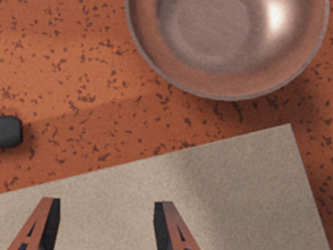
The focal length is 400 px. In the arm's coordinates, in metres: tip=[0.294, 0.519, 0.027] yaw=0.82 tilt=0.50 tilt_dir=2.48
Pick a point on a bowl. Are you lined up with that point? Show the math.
Bowl: at (227, 8)
Going straight down, the gripper lands at: (116, 193)
Offset right in the image ~ 0.087 m
Offset up in the image ~ 0.151 m
Image right, in the arm's axes = (cos(yaw), sin(yaw)) = (cos(0.82), sin(0.82)) = (0.682, 0.731)
Image up, in the arm's axes = (-sin(yaw), cos(yaw)) = (-0.731, 0.682)
Move = offset right * image right + offset up * image up = 0.087 * (0.682, 0.731) + 0.151 * (-0.731, 0.682) = (-0.051, 0.167) m
Goal = tip + move = (0.294, 0.519) + (-0.051, 0.167) = (0.243, 0.686) m
Length of the move = sqrt((-0.051)**2 + 0.167**2) = 0.175 m
Lined up (within 0.02 m)? 0.175 >= 0.02, so no
